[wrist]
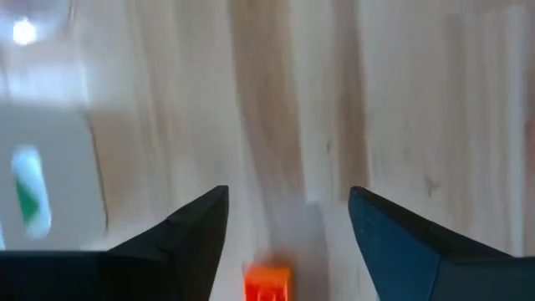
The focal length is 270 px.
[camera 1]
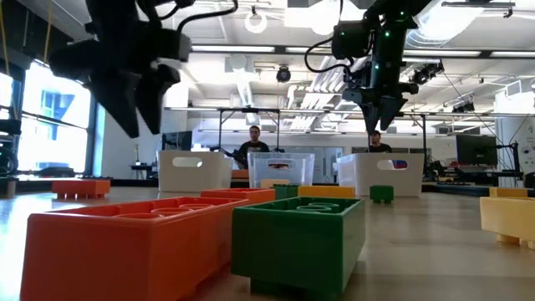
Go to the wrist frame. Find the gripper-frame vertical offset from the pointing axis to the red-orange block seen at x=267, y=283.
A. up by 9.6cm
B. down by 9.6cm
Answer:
B
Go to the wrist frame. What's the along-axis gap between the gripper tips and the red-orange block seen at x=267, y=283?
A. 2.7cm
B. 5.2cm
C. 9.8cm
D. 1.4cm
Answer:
B
